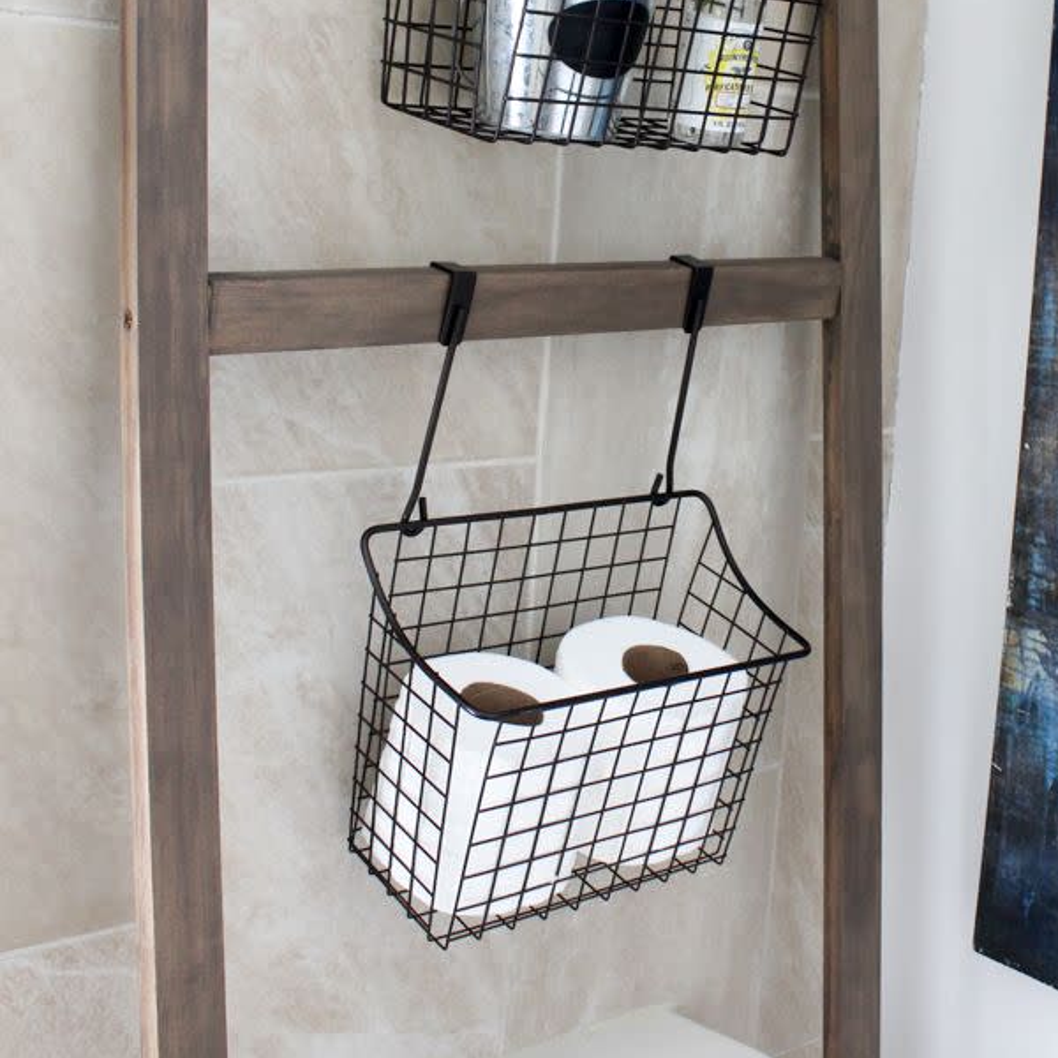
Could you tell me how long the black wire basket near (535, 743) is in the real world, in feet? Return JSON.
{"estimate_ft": 1.4}

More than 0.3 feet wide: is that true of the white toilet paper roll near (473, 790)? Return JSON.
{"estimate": true}

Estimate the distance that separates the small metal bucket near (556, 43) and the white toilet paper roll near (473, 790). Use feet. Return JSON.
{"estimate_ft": 1.4}

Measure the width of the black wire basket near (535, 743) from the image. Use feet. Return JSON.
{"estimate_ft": 0.9}

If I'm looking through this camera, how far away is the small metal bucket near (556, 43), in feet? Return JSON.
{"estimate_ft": 4.7}

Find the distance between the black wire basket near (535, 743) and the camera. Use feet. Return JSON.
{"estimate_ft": 5.1}

